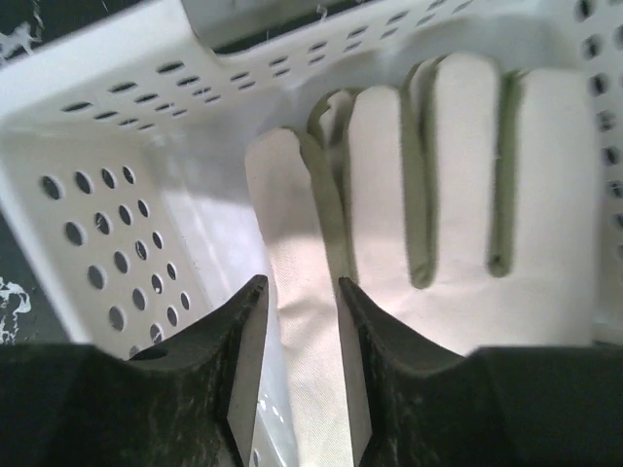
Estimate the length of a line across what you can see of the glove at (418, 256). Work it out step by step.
Physical size ≈ 13.4 cm
Edges: (276, 283), (597, 223)
Size in pixels = √((597 − 276)² + (283 − 223)²) = 327 px
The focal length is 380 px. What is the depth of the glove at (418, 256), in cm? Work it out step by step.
Distance from the camera = focal length × physical size / size in pixels = 380 × 13.4 / 327 = 15.6 cm
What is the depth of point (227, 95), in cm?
15.3
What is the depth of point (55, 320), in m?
0.198
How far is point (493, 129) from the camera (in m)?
0.148
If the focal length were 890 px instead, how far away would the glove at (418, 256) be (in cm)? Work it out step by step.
Distance from the camera = focal length × physical size / size in pixels = 890 × 13.4 / 327 = 36.5 cm
